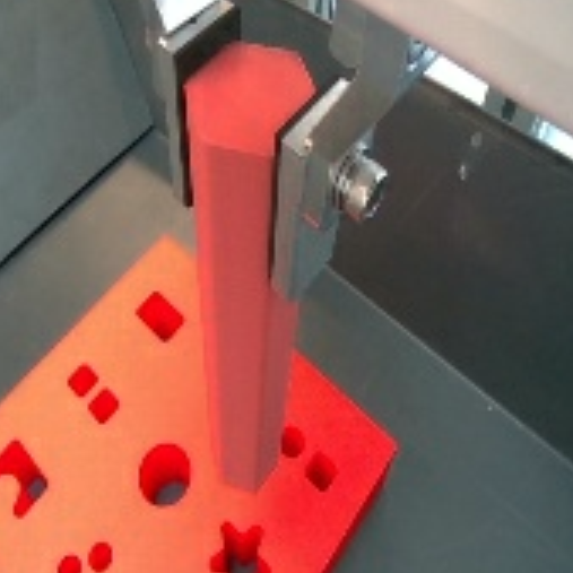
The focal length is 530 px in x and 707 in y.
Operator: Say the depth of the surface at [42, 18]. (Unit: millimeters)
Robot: 515
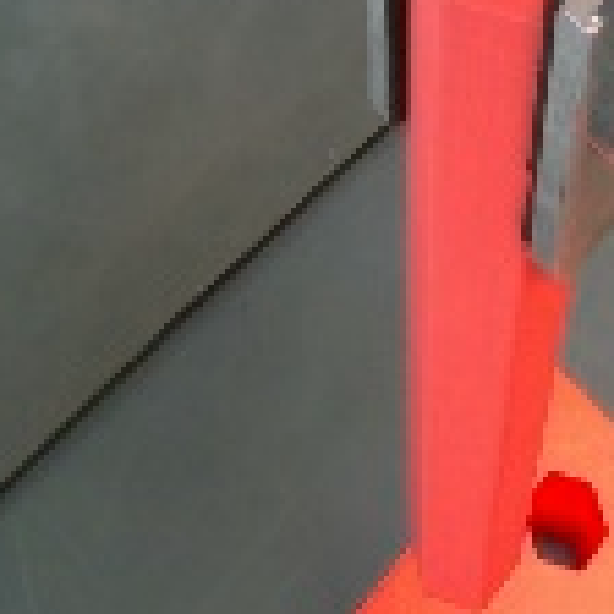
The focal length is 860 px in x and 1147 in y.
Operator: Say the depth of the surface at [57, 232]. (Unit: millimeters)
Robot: 433
